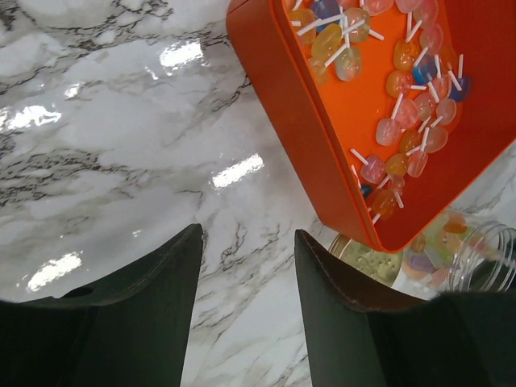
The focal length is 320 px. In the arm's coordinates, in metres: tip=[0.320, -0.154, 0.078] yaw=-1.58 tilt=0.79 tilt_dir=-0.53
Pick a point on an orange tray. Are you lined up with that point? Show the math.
Orange tray: pixel (323, 121)
Spot straight below the gripper: (206, 208)
Offset right in the image ≈ 0.047 m
Offset up in the image ≈ 0.053 m
Image right, in the arm's axes = (cos(yaw), sin(yaw)) = (cos(-1.58), sin(-1.58)) = (-0.009, -1.000)
Image up, in the arm's axes = (-sin(yaw), cos(yaw)) = (1.000, -0.009)
Move = offset right × image right + offset up × image up = 0.047 × (-0.009, -1.000) + 0.053 × (1.000, -0.009) = (0.053, -0.047) m
Goal = tip + move = (0.320, -0.154) + (0.053, -0.047) = (0.373, -0.201) m
Length of the move = √(0.053² + (-0.047)²) = 0.071 m
Lined up (within 0.02 m)? 0.071 ≥ 0.02, so no
